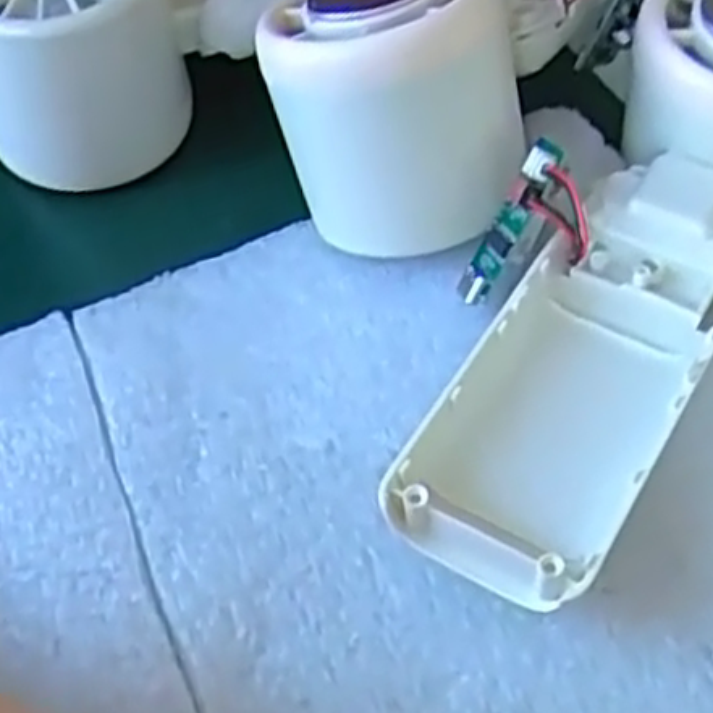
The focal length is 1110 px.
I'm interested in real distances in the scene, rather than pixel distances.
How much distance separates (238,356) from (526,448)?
0.227 ft

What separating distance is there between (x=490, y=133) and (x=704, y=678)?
0.122 m

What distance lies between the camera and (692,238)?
241 millimetres

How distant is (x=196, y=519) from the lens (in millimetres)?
233

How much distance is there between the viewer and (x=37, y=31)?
0.258 metres

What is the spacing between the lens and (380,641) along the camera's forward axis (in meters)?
0.216

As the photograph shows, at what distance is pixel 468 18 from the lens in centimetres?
22.8

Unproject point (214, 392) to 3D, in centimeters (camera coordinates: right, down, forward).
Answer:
(-3.2, 0.8, 24.8)

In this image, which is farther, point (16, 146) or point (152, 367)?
point (16, 146)

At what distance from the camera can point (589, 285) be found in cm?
24.7

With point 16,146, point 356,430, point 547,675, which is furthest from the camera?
point 16,146

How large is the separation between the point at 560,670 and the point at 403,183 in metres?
0.115

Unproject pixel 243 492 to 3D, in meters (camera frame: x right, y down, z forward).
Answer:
(-0.024, 0.029, 0.235)

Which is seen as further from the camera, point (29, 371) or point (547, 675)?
point (29, 371)

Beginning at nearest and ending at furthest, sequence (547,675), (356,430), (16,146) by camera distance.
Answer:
(547,675), (356,430), (16,146)

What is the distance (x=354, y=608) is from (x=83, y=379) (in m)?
0.083

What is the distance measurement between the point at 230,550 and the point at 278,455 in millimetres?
24

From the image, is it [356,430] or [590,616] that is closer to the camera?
[590,616]

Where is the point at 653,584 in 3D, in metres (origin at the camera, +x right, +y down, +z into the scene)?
(0.059, 0.045, 0.218)

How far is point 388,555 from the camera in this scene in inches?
8.91

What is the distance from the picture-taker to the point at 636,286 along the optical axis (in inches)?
9.53

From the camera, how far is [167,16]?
0.285m

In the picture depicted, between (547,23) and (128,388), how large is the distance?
0.138 meters
